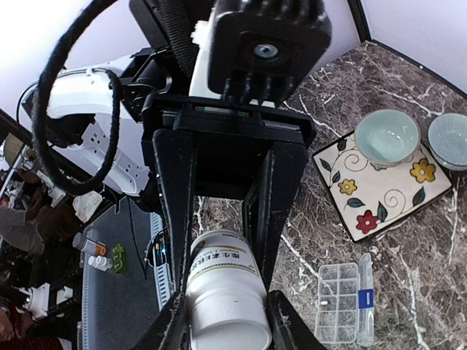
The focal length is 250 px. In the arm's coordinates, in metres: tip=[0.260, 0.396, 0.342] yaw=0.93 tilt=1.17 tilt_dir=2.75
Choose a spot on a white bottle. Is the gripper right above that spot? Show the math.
White bottle: at (226, 291)
Where the gripper would land: (227, 302)
Gap right in the picture ≈ 0.009 m
Gap up in the picture ≈ 0.001 m
Picture right, in the arm's axes = (cos(yaw), sin(yaw)) = (cos(0.93), sin(0.93)) = (0.598, 0.802)
Picture up, in the arm's axes = (-sin(yaw), cos(yaw)) = (-0.802, 0.598)
Move = gap right · picture right + gap up · picture up = 0.009 · (0.598, 0.802) + 0.001 · (-0.802, 0.598) = (0.005, 0.008) m
New position = tip + move = (0.260, 0.396) + (0.005, 0.008) = (0.265, 0.404) m
Length of the move = √(0.005² + 0.008²) = 0.009 m
Lined up (within 0.02 m)? 0.009 < 0.02, so yes
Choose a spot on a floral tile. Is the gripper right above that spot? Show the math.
Floral tile: at (373, 196)
Where the gripper would land: (227, 302)
Gap right in the picture ≈ 0.106 m
Gap up in the picture ≈ 0.190 m
Picture right, in the arm's axes = (cos(yaw), sin(yaw)) = (cos(0.93), sin(0.93)) = (0.598, 0.802)
Picture up, in the arm's axes = (-sin(yaw), cos(yaw)) = (-0.802, 0.598)
Move = gap right · picture right + gap up · picture up = 0.106 · (0.598, 0.802) + 0.190 · (-0.802, 0.598) = (-0.089, 0.199) m
New position = tip + move = (0.260, 0.396) + (-0.089, 0.199) = (0.171, 0.595) m
Length of the move = √((-0.089)² + 0.199²) = 0.218 m
Lined up (within 0.02 m)? 0.218 ≥ 0.02, so no
